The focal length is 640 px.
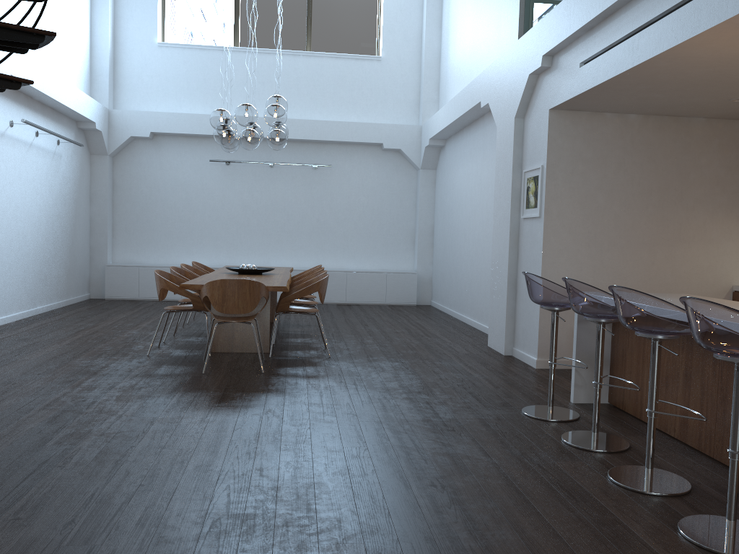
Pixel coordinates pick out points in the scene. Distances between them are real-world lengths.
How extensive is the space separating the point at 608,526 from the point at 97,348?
17.8 feet

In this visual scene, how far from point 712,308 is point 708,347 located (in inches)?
7.2

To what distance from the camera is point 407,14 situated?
12.0 m

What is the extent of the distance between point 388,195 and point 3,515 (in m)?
10.0

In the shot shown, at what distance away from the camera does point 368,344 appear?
24.2 feet

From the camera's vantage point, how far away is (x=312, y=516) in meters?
2.79

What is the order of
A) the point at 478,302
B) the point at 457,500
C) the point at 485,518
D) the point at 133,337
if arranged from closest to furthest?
1. the point at 485,518
2. the point at 457,500
3. the point at 133,337
4. the point at 478,302

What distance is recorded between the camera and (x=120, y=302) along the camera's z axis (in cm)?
1091

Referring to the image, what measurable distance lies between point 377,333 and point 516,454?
4.63 meters

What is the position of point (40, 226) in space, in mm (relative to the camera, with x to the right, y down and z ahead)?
(-4698, -715, 9126)

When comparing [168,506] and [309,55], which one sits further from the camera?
[309,55]

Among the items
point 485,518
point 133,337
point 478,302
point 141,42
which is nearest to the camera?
point 485,518

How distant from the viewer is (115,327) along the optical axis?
804cm

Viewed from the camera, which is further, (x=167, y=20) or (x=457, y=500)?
(x=167, y=20)

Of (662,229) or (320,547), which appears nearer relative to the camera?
(320,547)

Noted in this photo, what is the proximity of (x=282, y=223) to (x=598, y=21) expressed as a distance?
25.7ft

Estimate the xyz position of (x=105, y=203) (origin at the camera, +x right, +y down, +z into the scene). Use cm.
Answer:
(-467, -130, 1134)

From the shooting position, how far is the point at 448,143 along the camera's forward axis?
11034 millimetres

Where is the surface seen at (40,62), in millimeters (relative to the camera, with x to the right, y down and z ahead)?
(-4628, -3022, 9010)

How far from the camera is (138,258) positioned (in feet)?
38.6

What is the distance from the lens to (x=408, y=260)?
12325 mm

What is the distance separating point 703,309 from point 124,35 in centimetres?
1150

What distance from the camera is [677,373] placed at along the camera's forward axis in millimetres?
4061
